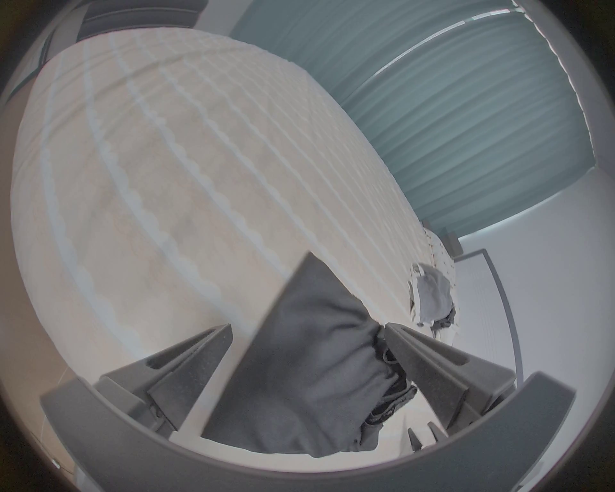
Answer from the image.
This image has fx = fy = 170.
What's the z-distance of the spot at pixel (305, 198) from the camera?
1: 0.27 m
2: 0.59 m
1
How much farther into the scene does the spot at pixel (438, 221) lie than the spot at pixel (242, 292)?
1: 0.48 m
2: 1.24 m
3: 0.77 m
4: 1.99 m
2
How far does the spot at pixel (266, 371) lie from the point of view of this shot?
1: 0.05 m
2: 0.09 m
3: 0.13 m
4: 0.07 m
3
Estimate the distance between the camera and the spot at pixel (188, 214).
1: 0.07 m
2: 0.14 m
2
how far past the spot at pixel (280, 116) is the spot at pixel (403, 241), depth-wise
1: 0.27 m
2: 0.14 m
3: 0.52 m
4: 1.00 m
1
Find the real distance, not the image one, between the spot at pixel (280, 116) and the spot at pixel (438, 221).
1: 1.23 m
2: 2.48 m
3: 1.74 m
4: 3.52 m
3
